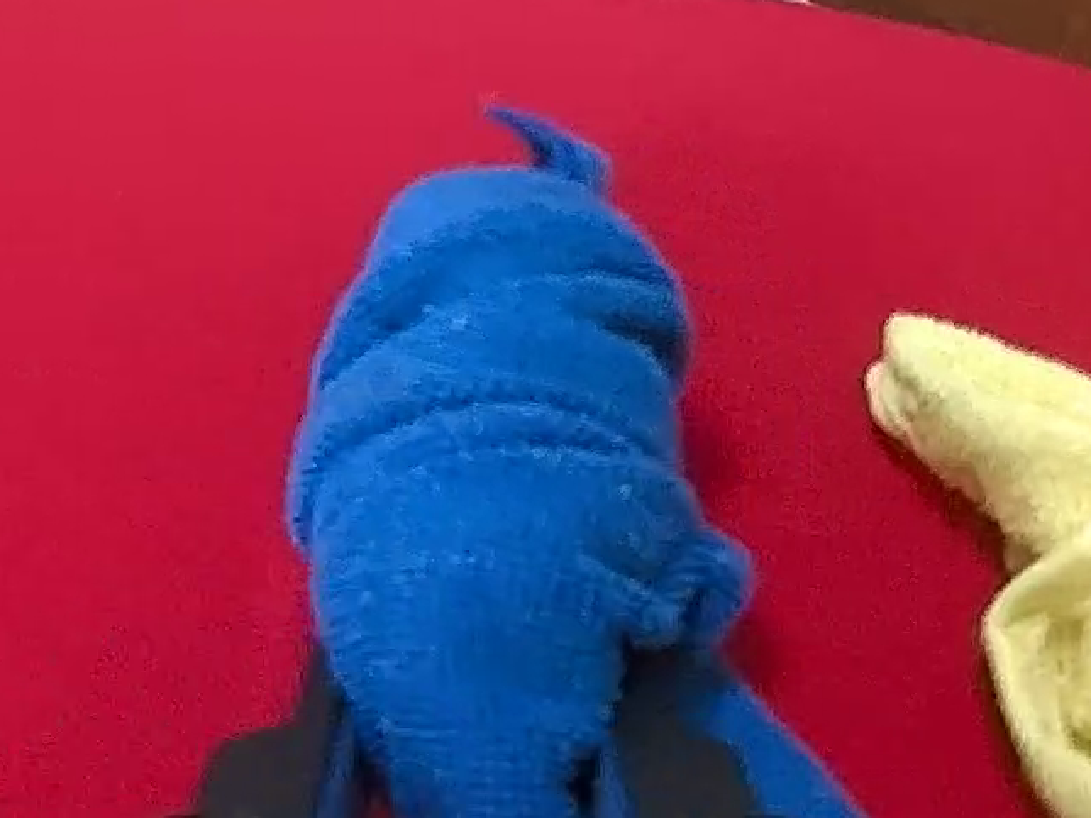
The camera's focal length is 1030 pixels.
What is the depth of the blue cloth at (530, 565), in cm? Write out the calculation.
Physical span ≈ 4.2 cm
Edges: (316, 620), (705, 522)
Span in the image = √((705 - 316)² + (620 - 522)²) = 401 px
Distance = focal length × physical span / span in the image = 1030 × 4.2 / 401 = 10.8 cm
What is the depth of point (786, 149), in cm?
23.0
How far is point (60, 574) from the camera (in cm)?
14.1
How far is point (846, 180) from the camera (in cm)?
22.7
